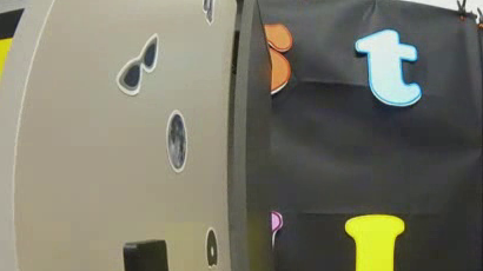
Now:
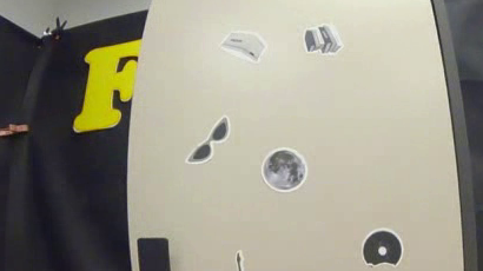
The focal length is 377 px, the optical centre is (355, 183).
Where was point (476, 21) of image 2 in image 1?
[350, 24]
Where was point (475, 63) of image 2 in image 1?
[340, 66]
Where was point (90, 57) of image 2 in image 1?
out of view
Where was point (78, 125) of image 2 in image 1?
out of view
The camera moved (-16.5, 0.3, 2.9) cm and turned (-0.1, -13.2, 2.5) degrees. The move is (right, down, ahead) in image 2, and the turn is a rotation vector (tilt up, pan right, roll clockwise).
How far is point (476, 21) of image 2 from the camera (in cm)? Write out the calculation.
In image 1: (350, 24)
Lens distortion: too large to triangulate
Depth: about 100.6 cm
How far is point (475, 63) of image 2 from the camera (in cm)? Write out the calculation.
In image 1: (340, 66)
Lens distortion: too large to triangulate
Depth: about 98.5 cm
